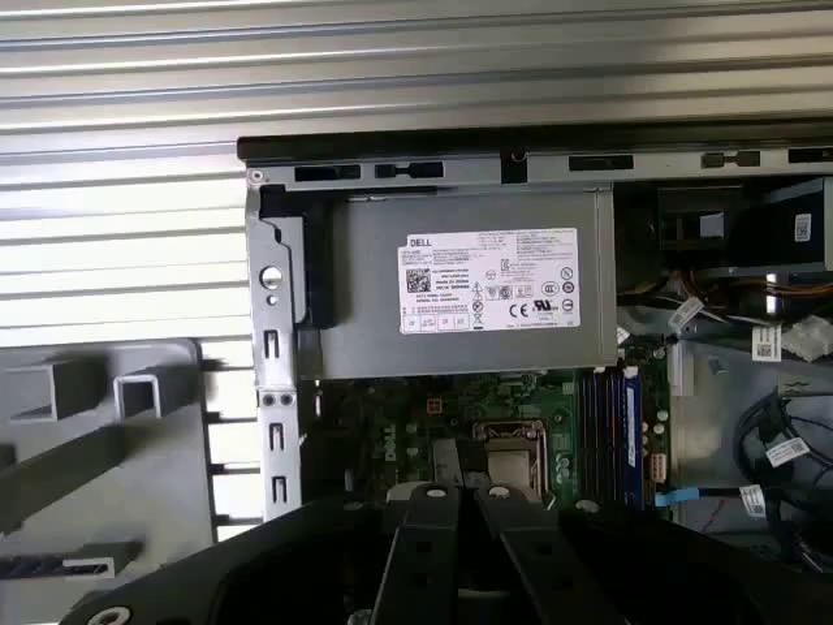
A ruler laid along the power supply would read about 12.1 centimeters.
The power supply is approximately 7.7 centimeters in width.
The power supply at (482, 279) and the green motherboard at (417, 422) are 17.2 centimeters apart.
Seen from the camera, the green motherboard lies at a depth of 36.5 centimeters.
